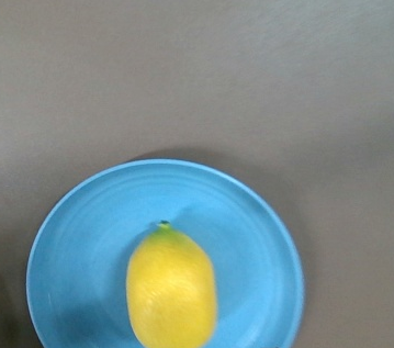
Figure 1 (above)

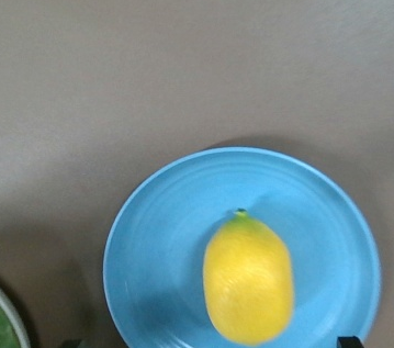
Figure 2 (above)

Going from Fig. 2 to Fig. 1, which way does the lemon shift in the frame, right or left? left
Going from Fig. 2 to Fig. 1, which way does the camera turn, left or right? right
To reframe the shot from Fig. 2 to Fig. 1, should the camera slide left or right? right
